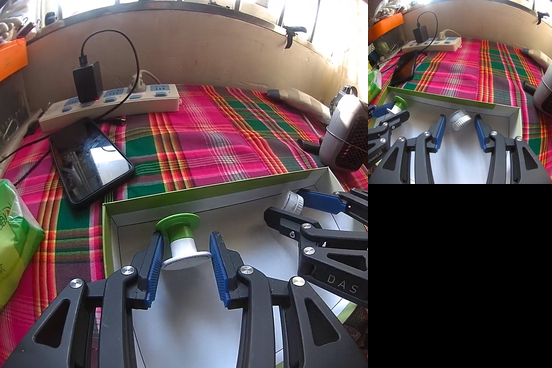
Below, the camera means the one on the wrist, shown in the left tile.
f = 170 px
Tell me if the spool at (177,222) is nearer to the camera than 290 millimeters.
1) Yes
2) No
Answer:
1)
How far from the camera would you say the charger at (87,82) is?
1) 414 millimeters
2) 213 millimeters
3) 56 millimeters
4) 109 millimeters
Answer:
2)
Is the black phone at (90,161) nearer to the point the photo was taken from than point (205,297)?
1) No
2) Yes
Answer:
1)
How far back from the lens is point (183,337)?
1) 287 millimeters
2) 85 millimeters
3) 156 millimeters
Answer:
2)
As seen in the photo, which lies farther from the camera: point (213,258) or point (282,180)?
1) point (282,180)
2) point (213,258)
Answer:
1)
